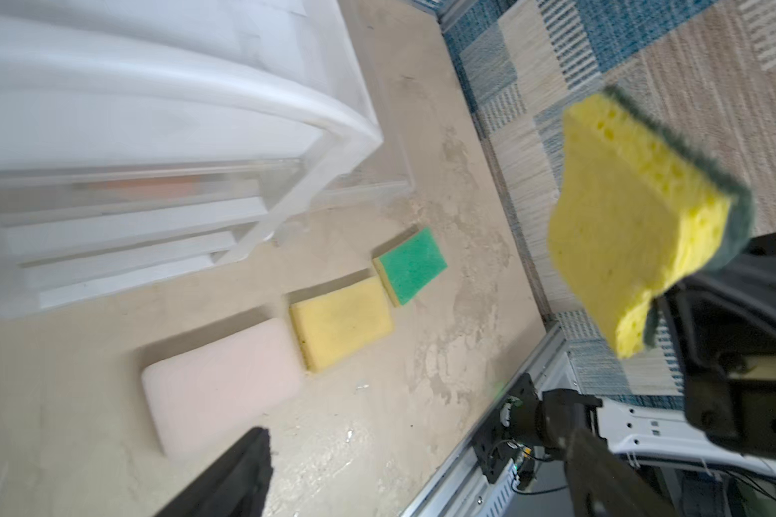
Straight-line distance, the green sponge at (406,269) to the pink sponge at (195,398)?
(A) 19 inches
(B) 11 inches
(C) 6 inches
B
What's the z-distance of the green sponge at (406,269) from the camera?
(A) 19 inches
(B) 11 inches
A
